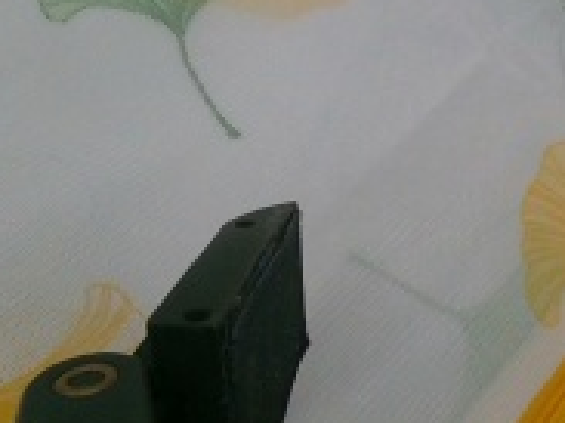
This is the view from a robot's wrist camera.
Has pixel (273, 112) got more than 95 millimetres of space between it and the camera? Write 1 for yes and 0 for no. 1
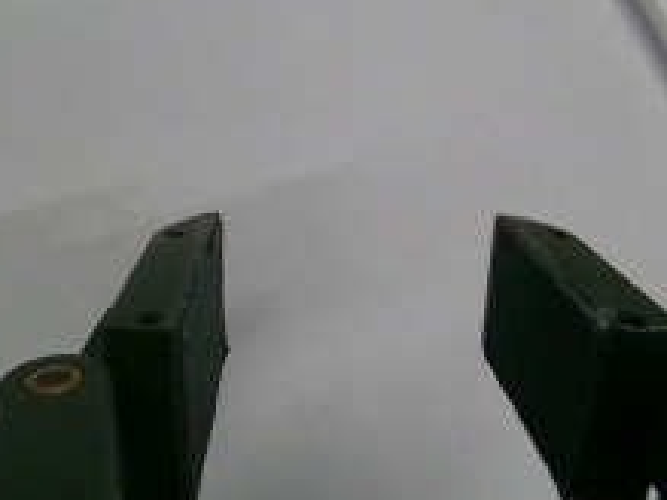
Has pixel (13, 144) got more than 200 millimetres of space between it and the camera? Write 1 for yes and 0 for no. 0
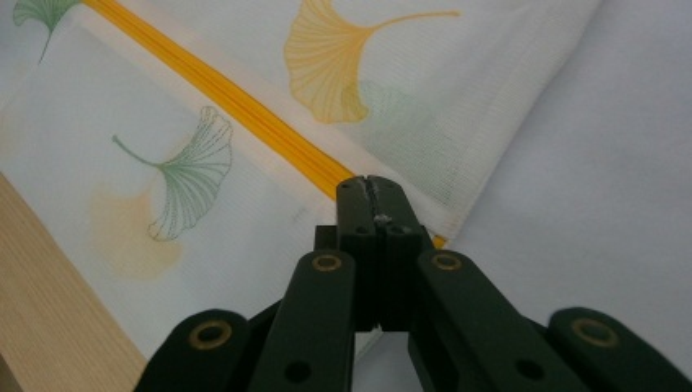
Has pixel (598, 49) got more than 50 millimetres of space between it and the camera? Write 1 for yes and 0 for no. 1
